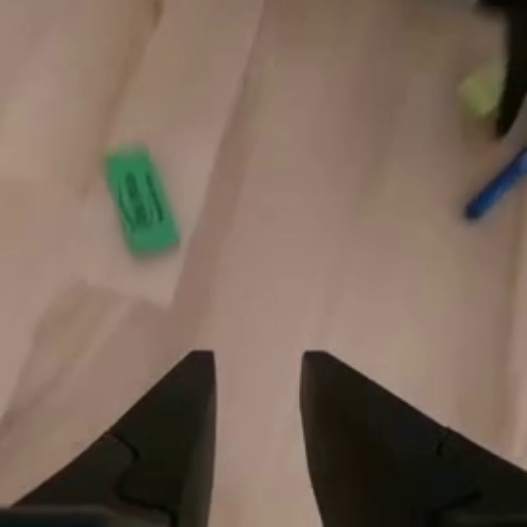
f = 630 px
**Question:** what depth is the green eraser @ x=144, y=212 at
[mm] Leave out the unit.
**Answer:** 258

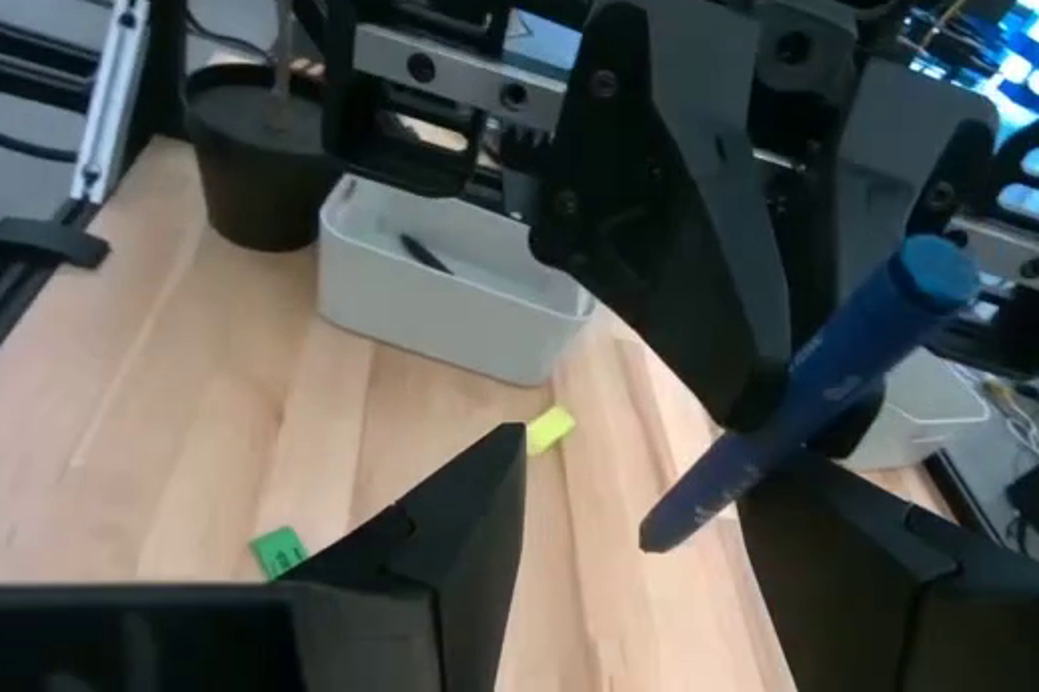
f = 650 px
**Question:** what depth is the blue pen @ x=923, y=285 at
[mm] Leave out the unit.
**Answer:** 59

